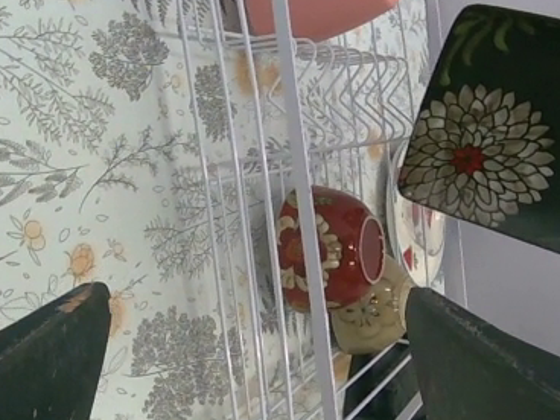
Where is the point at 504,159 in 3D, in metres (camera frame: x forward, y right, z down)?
(0.503, 0.187, -0.042)

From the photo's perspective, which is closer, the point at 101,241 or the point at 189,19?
the point at 101,241

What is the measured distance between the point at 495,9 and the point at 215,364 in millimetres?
334

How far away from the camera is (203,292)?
45.1 centimetres

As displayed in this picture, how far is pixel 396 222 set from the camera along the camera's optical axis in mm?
758

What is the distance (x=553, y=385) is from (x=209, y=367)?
1.282 feet

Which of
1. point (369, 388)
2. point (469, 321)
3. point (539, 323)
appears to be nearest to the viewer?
point (469, 321)

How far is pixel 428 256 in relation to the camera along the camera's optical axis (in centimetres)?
85.7

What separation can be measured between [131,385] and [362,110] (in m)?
0.435

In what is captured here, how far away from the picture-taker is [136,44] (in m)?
0.408

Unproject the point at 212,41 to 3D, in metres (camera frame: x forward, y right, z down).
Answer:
(0.480, -0.054, -0.134)

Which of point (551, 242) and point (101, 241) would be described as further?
point (551, 242)

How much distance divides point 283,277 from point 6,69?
26.8cm

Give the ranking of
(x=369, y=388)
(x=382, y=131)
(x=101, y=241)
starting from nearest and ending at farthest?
1. (x=101, y=241)
2. (x=369, y=388)
3. (x=382, y=131)

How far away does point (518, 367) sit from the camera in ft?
0.302

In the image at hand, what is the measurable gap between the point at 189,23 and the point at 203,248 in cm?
17.2

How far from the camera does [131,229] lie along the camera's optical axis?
0.393m

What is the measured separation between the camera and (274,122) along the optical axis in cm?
55.3

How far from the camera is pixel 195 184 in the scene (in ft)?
1.483

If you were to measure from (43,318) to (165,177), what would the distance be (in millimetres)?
315

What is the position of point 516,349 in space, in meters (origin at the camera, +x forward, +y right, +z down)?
(0.101, 0.040, 0.023)

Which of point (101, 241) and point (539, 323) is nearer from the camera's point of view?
point (101, 241)

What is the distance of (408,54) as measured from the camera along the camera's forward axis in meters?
0.864
